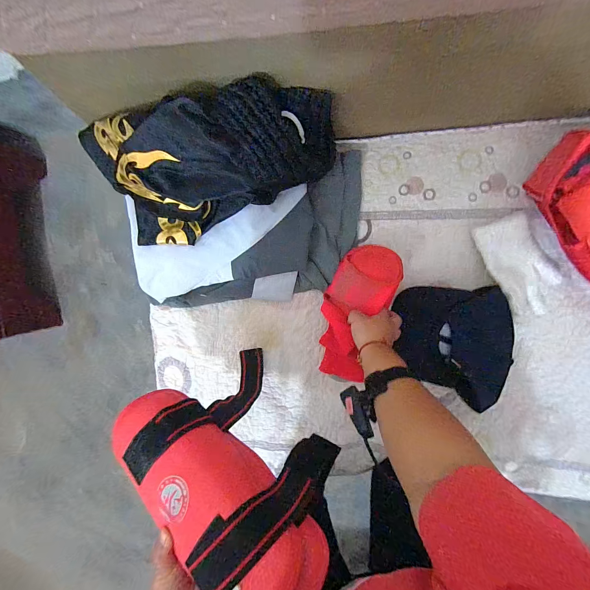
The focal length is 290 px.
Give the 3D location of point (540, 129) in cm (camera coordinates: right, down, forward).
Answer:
(43.1, -29.0, 51.0)

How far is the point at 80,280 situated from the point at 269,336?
1.013 metres

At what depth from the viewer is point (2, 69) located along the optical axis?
2.505 feet

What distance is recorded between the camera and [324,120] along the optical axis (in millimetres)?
473

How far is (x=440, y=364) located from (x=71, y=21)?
0.722m

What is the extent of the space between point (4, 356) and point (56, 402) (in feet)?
0.911

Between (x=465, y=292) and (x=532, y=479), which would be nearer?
(x=465, y=292)

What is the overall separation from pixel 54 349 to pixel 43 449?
494 millimetres

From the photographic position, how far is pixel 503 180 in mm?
539

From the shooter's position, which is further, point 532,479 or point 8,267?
point 8,267

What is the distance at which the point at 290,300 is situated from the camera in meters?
0.599

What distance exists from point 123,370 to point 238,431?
792mm

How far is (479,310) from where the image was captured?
1.712ft

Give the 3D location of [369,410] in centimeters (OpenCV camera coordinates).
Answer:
(10.5, 16.5, 41.3)

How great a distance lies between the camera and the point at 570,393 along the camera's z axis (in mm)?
564

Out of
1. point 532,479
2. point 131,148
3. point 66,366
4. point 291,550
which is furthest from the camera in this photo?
point 66,366

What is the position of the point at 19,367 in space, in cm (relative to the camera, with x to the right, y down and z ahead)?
(-118.4, 31.3, 124.7)

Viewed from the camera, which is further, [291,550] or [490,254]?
[490,254]

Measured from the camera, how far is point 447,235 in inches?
22.11

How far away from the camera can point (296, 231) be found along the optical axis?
1.819 feet

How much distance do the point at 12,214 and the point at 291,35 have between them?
1.272 meters

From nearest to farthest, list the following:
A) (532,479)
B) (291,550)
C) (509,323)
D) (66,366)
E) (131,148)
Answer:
(291,550)
(131,148)
(509,323)
(532,479)
(66,366)

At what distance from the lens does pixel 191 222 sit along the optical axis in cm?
53.5
